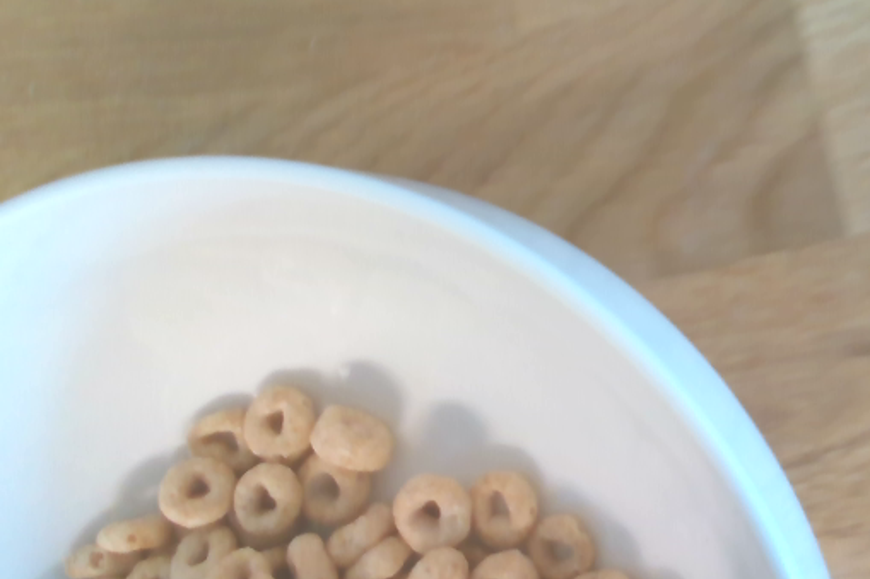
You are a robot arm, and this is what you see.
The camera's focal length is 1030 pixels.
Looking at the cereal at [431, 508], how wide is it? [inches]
0.5 inches.
